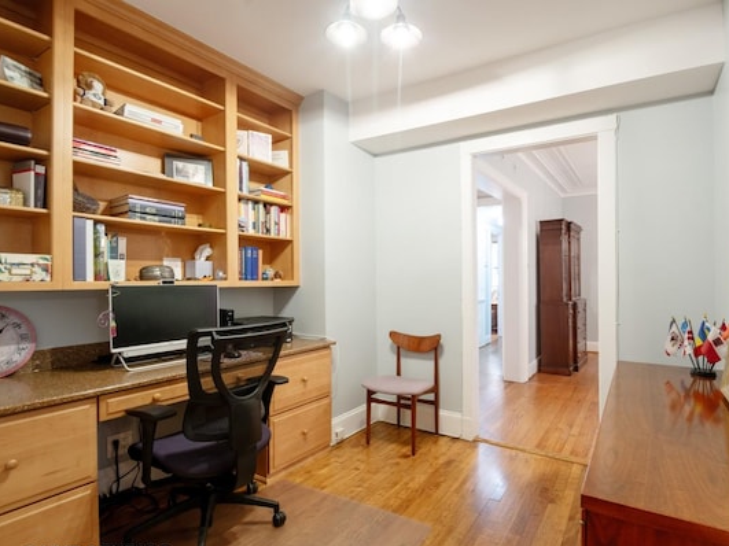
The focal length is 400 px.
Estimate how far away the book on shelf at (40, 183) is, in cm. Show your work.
Edge pixels: (40, 163), (40, 208)
True size ~ 21.0 cm
Apparent size = 208 - 163 = 45 px
Depth = focal length * true size / apparent size = 400 * 21.0 / 45 = 186.7 cm
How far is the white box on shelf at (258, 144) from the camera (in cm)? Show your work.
Edge pixels: (260, 132), (260, 160)
True size ~ 20.2 cm
Apparent size = 160 - 132 = 28 px
Depth = focal length * true size / apparent size = 400 * 20.2 / 28 = 288.6 cm
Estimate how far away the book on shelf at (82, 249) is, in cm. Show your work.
Edge pixels: (83, 217), (82, 281)
True size ~ 31.6 cm
Apparent size = sqrt((83 - 82)**2 + (281 - 217)**2) = 64 px
Depth = focal length * true size / apparent size = 400 * 31.6 / 64 = 197.5 cm
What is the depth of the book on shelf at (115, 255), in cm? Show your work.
Edge pixels: (117, 233), (117, 282)
True size ~ 26.4 cm
Apparent size = 282 - 233 = 49 px
Depth = focal length * true size / apparent size = 400 * 26.4 / 49 = 215.5 cm
